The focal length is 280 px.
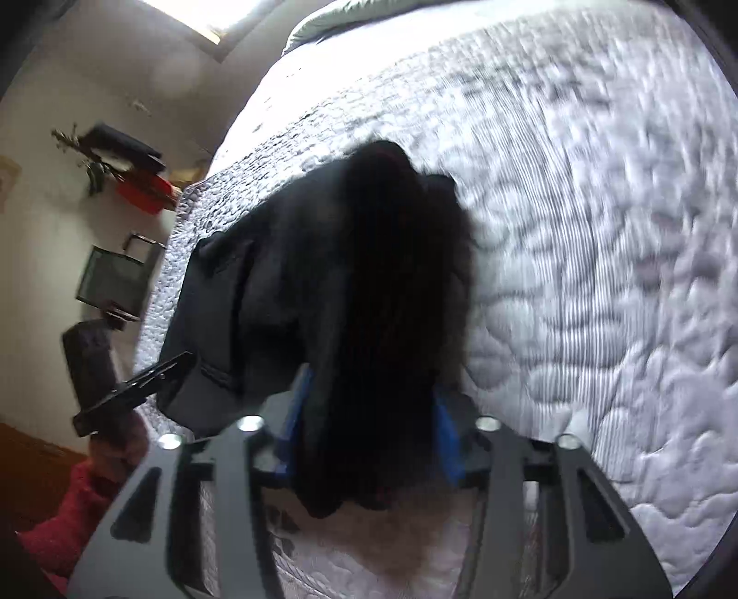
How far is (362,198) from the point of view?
0.364 feet

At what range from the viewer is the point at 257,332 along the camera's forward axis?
15.5 cm

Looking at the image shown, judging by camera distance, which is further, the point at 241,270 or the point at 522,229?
the point at 241,270

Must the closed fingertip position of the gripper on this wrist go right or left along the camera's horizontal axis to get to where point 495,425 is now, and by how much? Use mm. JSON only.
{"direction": "right", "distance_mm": 35}

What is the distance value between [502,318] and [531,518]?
9.1cm

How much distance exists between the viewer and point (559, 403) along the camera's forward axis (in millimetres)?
87

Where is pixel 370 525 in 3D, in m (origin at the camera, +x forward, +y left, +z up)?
(0.116, 0.001, -0.118)

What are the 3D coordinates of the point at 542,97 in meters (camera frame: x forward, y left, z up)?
(0.133, -0.121, 0.146)

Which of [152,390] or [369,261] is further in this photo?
[152,390]

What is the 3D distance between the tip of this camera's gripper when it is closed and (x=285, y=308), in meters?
0.055

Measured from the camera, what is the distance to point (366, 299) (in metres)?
0.110

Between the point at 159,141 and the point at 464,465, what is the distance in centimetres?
305.7

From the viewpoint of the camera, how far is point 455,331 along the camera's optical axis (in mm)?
124

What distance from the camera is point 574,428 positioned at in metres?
0.079

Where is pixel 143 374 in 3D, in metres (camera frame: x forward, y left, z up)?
(0.219, 0.240, -0.075)

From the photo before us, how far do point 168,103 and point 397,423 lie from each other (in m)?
2.859

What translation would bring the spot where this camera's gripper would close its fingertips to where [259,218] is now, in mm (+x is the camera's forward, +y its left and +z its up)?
(40, 74, 92)

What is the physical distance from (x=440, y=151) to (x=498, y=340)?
134 millimetres

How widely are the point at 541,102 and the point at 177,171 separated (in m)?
2.763

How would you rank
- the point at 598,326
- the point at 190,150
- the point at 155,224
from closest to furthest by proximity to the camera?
the point at 598,326, the point at 155,224, the point at 190,150

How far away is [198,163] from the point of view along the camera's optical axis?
2076 millimetres

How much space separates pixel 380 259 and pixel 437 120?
157 millimetres

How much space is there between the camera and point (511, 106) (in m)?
0.148

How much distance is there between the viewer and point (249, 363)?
0.542ft

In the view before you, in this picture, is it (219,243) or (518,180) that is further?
(219,243)

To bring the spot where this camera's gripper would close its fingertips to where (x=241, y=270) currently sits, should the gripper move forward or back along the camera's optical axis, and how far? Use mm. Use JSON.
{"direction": "forward", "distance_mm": 48}

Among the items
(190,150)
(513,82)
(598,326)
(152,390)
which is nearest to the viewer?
(598,326)
